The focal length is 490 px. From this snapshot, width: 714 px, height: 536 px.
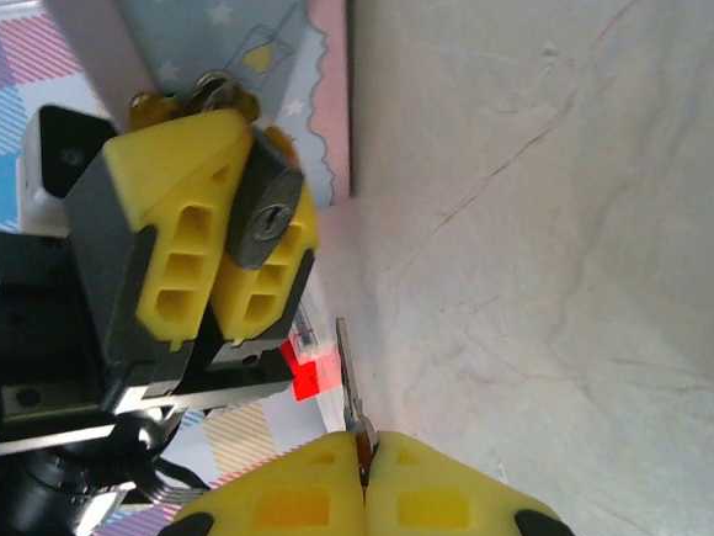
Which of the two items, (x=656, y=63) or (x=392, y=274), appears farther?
(x=392, y=274)

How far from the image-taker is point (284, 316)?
0.533 ft

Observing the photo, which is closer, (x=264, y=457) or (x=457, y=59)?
(x=457, y=59)

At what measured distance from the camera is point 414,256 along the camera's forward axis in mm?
182

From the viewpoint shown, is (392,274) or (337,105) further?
(392,274)

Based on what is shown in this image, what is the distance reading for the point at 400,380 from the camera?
249 millimetres

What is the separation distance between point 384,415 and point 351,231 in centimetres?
12.9

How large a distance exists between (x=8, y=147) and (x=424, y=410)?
2.288 feet

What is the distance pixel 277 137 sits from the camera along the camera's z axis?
0.138 meters

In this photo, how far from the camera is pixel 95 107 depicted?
681 mm

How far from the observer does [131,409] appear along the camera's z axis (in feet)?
0.464

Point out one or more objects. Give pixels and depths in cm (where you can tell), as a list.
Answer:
- padlock (266, 217): 12.9 cm
- key (347, 371)

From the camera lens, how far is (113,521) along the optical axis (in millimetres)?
627

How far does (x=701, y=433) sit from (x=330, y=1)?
14.2 centimetres

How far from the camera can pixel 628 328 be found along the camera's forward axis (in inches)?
3.64

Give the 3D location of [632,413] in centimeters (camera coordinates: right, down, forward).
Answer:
(5.6, 3.0, 9.8)

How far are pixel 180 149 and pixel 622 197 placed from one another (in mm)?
102

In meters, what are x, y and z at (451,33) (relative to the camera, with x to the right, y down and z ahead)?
(0.023, -0.057, 0.117)
